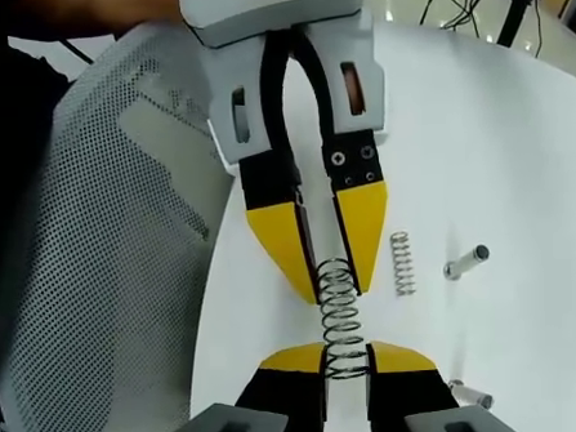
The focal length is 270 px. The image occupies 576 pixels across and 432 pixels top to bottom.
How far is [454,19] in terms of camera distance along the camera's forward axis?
0.576 m

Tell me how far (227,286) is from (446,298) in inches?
7.36

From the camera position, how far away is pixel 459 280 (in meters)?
0.193

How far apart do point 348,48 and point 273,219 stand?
0.083 metres

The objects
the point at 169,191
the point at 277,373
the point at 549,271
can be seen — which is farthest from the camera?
the point at 169,191

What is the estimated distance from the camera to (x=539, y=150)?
8.98 inches

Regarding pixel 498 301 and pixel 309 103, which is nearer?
pixel 498 301

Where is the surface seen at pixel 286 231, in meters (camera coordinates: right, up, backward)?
(-0.001, -0.007, -0.121)

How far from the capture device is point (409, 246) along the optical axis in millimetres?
214

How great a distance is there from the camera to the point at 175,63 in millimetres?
254

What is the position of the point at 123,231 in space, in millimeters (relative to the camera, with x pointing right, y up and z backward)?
(-151, -12, -215)

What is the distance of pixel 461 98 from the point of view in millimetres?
278

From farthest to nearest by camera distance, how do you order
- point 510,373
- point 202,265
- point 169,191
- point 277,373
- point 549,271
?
point 202,265
point 169,191
point 549,271
point 510,373
point 277,373

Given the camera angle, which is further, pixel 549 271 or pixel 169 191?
pixel 169 191

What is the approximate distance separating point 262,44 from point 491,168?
0.858 ft

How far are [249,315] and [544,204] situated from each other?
32.5cm

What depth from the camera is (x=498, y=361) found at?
6.09 inches

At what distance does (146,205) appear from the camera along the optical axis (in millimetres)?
247

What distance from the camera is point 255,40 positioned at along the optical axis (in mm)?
105

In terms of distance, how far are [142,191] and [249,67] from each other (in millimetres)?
186

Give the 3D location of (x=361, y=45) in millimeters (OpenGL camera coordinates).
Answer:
(29, 75, -100)

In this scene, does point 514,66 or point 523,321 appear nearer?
point 523,321

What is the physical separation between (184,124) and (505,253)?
14.63 inches
